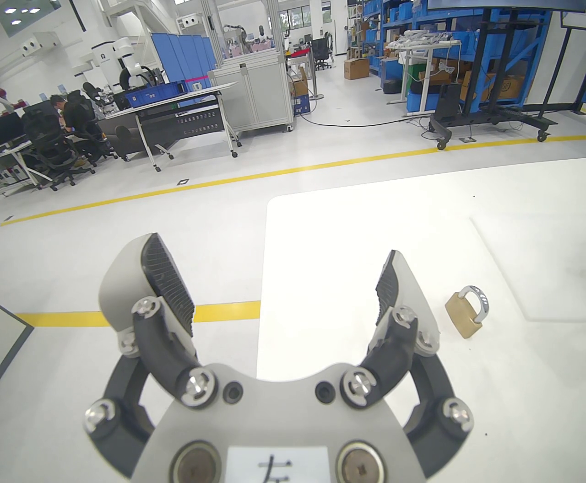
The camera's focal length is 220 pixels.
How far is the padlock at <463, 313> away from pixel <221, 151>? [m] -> 3.26 meters
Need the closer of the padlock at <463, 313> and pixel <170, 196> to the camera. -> The padlock at <463, 313>
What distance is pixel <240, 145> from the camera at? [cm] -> 303 centimeters
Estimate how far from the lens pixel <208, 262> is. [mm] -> 1507 millimeters
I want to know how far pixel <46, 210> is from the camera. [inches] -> 109 inches
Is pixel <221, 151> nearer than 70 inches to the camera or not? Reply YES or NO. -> NO
